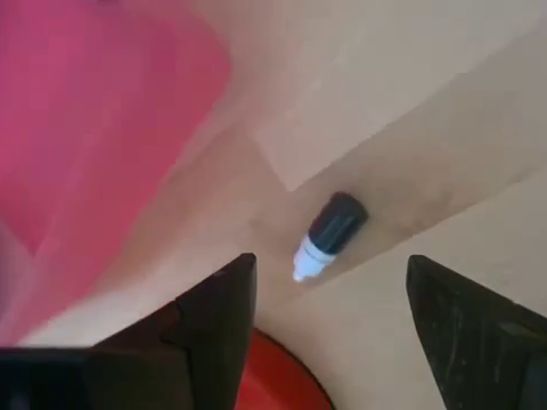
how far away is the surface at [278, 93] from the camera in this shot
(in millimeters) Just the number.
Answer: 180
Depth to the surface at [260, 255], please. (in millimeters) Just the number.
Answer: 208
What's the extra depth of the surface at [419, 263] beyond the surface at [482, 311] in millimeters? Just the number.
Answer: 30
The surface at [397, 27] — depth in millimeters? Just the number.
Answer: 147
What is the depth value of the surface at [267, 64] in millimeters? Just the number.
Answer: 180
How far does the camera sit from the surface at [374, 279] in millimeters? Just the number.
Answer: 177
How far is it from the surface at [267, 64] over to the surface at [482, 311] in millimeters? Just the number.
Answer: 149
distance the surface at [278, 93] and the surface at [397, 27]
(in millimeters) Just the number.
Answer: 61
